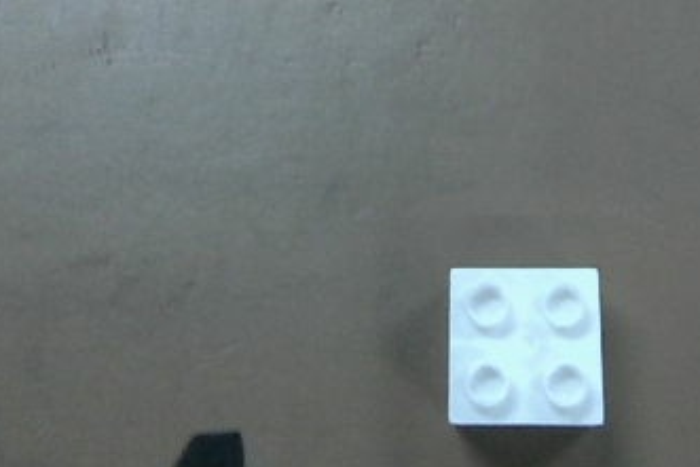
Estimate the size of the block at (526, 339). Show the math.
Physical span ≈ 3.1 cm
Opposite edges: (526, 269), (526, 425)
Span in pixels = 425 − 269 = 156 px
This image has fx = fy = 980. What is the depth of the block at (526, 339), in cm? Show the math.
Distance = focal length × physical span / span in pixels = 980 × 3.1 / 156 = 19.5 cm
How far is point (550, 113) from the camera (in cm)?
24.2
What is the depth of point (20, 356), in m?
0.226
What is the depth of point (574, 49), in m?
0.247
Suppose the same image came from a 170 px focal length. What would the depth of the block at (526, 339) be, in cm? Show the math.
Distance = focal length × physical span / span in pixels = 170 × 3.1 / 156 = 3.4 cm
